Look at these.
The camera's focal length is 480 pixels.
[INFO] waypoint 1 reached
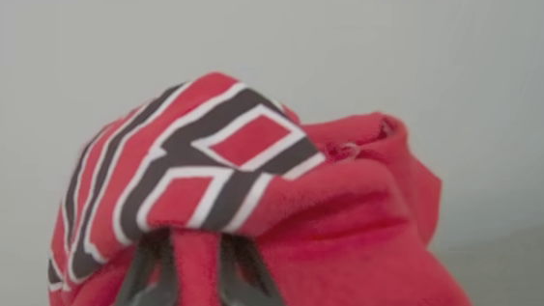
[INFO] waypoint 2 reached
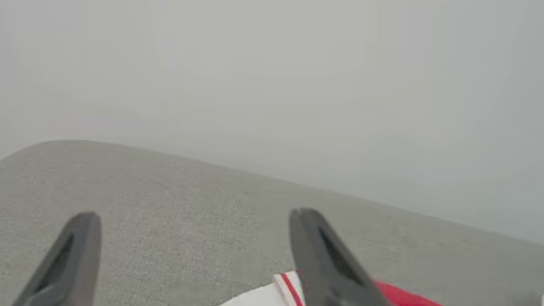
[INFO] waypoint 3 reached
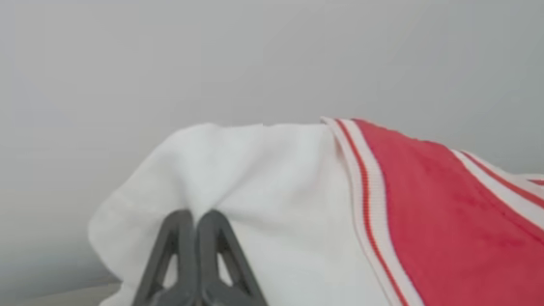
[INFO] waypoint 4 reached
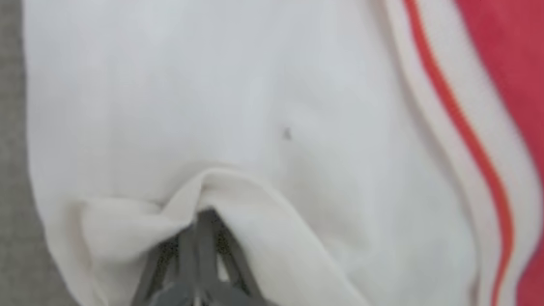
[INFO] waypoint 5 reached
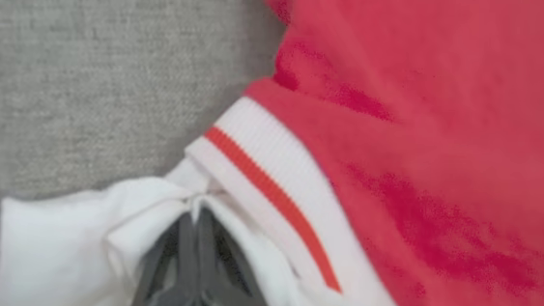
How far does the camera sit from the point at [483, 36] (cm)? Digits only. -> 16.0
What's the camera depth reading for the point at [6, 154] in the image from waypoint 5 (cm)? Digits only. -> 9.7
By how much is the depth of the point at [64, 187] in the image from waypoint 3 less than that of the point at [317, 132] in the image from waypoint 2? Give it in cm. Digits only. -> 14.5
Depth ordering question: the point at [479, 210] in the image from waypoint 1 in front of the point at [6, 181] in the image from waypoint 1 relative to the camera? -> No
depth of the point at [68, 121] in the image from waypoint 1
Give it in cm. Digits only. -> 50.2
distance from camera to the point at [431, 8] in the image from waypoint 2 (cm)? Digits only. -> 58.5
